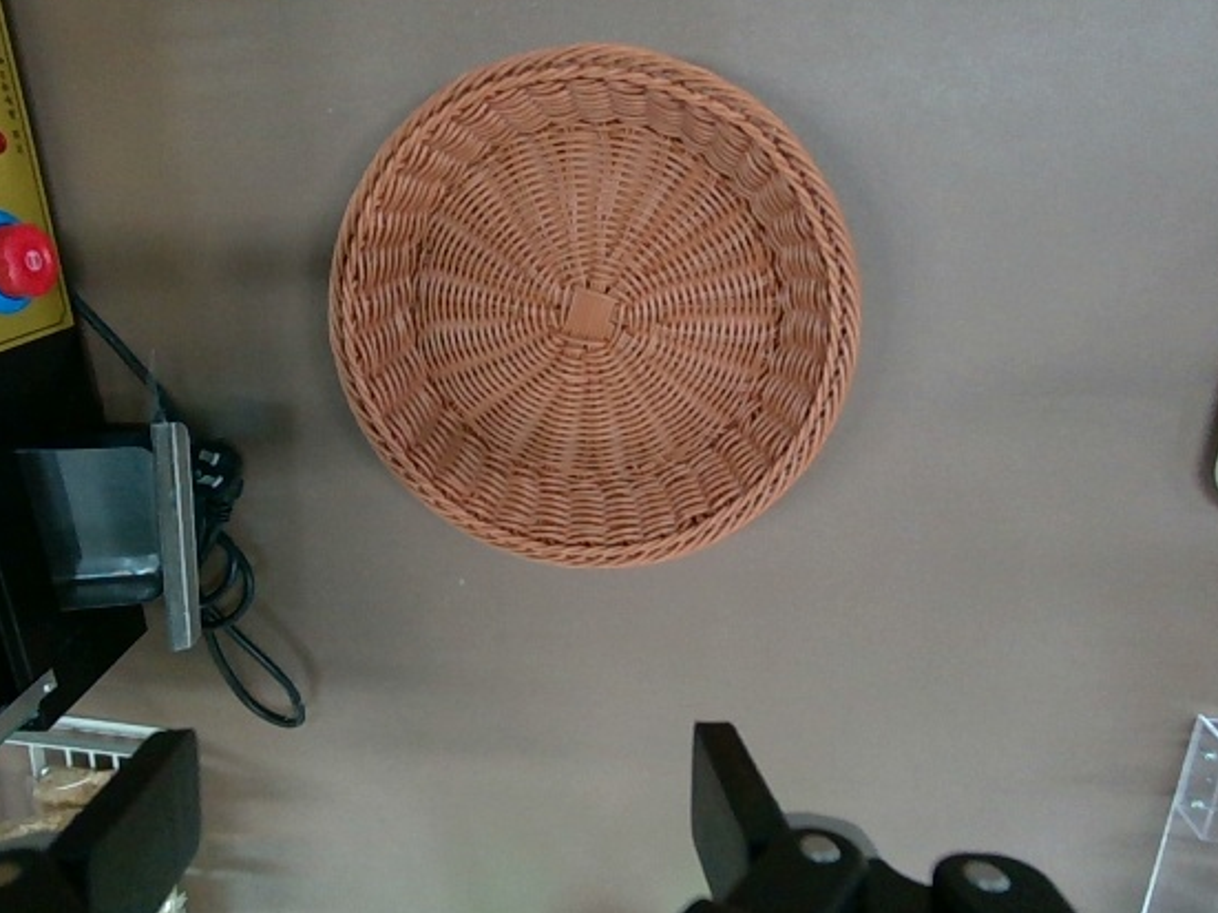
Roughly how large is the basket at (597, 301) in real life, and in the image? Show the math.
Actual size ≈ 28.8 cm
Edges: (332, 306), (858, 306)
Size in pixels = 858 - 332 = 526 px
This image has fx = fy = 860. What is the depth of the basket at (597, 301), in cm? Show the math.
Depth = focal length * actual size / size in pixels = 860 * 28.8 / 526 = 47.1 cm
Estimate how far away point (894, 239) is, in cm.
49.2
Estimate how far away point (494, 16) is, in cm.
47.6
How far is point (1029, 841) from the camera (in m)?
0.61
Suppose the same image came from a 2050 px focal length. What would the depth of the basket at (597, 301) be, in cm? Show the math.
Depth = focal length * actual size / size in pixels = 2050 * 28.8 / 526 = 112.2 cm
